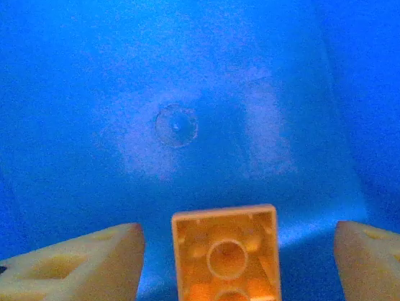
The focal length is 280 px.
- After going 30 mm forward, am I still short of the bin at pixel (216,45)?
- Yep.
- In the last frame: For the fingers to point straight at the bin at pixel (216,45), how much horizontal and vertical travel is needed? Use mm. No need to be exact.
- 8 mm left, then 55 mm up.
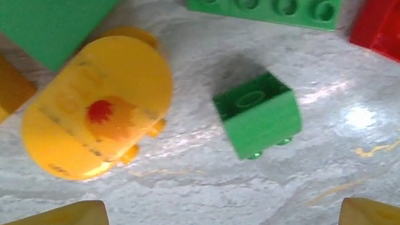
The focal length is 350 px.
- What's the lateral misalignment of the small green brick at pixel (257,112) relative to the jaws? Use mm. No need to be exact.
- 14 mm right.
